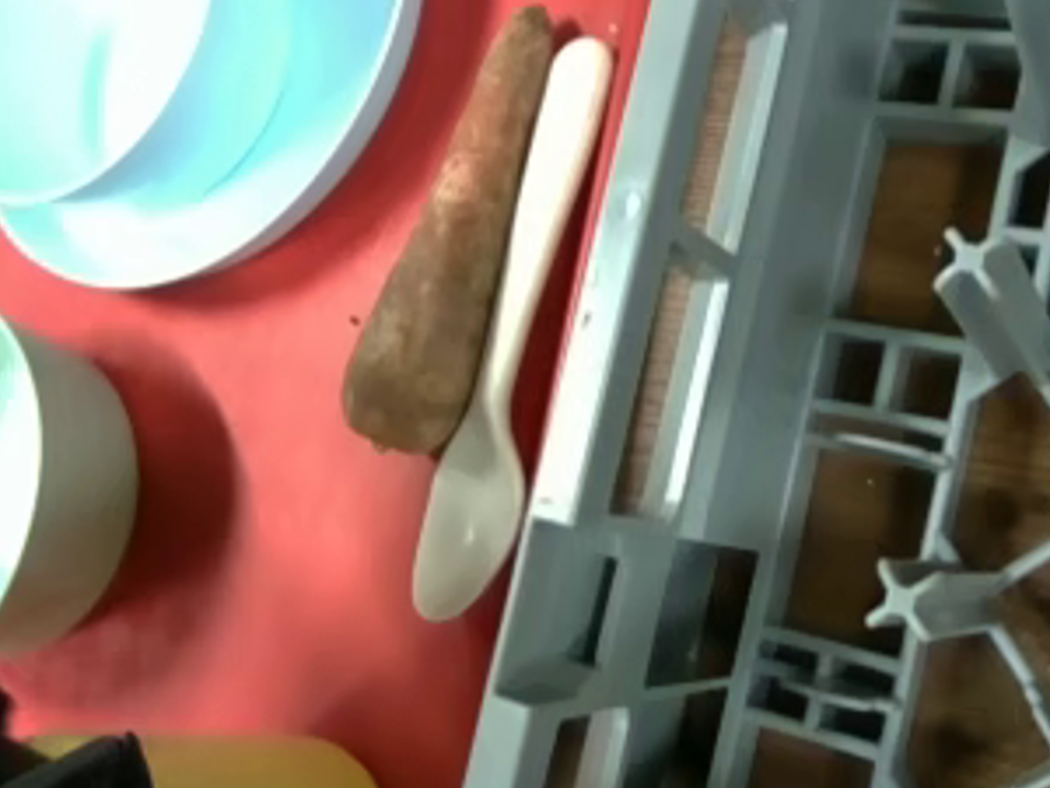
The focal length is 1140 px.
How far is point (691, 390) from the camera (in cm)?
21.8
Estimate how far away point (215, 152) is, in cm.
33.6
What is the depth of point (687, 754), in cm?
25.6
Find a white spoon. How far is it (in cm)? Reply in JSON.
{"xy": [477, 495], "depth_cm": 29.3}
